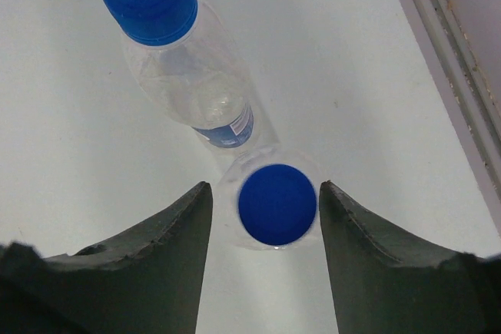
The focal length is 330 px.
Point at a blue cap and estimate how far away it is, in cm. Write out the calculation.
Location: (149, 0)
Edge pixels: (106, 5), (197, 5)
Span in pixels = 197 − 106 = 91 px
True span ≈ 3.1 cm
Distance = focal length × true span ÷ span in pixels = 330 × 3.1 ÷ 91 = 11.2 cm
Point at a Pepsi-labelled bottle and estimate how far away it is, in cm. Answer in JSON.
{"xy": [203, 92], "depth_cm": 16.4}
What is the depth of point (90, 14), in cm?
36.8
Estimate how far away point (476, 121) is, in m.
0.35
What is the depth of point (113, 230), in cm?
32.5
